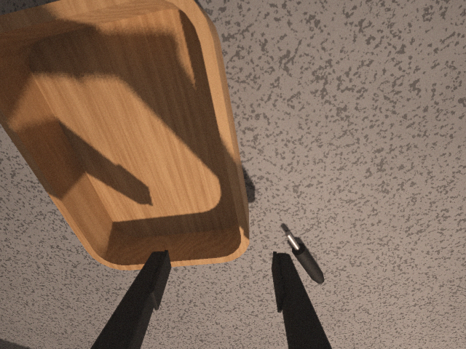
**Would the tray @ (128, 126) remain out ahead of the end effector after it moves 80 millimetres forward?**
No.

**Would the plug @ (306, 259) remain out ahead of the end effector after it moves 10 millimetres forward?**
Yes.

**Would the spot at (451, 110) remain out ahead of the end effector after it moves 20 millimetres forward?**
Yes.

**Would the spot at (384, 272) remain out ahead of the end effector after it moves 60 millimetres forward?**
No.

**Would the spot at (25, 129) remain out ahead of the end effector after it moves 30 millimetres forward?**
No.

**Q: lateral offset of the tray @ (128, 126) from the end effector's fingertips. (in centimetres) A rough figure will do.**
Looks like 5 centimetres left.

